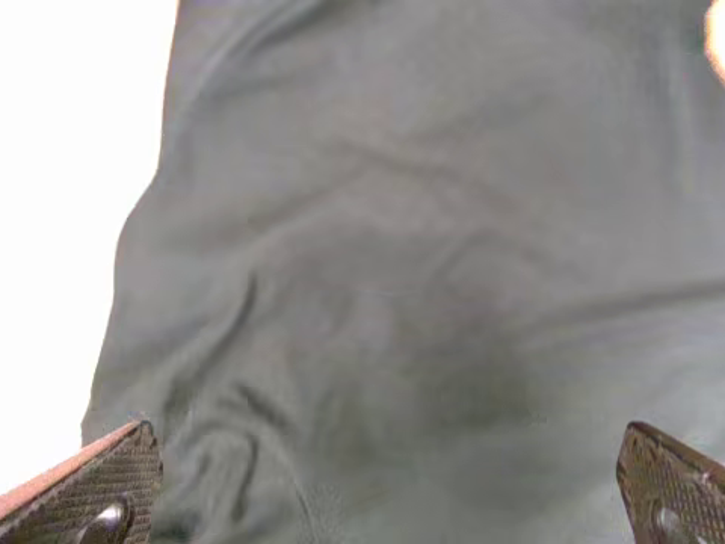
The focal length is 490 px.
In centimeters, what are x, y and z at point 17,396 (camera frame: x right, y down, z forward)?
(-17.9, 6.5, 26.5)

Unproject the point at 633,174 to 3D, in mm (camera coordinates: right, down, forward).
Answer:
(190, -68, 330)

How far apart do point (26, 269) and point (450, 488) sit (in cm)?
28.4

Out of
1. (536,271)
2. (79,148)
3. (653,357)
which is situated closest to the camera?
(79,148)

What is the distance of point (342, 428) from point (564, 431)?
0.539 feet

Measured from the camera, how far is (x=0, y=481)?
0.882ft

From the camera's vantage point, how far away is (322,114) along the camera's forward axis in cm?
27.9

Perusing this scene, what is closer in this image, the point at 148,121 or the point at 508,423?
the point at 148,121

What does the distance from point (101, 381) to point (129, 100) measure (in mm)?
149

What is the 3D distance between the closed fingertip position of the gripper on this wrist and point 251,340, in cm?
20.4

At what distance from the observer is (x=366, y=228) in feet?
0.962

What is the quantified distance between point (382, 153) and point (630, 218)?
185mm

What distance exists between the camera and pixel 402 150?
0.958ft

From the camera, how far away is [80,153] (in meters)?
0.256

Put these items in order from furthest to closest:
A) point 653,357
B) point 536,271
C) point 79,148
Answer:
point 653,357
point 536,271
point 79,148

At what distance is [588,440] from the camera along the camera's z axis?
352 mm

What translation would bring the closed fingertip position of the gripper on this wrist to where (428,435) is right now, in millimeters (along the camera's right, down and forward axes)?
(38, 74, 226)

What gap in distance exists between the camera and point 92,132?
256 millimetres

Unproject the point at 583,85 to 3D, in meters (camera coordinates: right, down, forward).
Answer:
(0.145, -0.123, 0.312)

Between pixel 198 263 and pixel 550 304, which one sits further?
pixel 550 304

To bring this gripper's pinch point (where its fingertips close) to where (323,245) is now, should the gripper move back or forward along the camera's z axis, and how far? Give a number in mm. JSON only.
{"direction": "forward", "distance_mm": 194}

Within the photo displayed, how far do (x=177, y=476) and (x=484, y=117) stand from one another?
11.10 inches

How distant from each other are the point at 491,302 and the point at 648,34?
0.694 ft

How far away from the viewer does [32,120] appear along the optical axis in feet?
0.817

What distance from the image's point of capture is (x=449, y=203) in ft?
0.994

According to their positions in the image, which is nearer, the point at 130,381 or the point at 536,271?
the point at 130,381

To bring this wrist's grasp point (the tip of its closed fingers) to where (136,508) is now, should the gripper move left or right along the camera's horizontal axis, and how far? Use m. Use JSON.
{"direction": "left", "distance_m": 0.046}
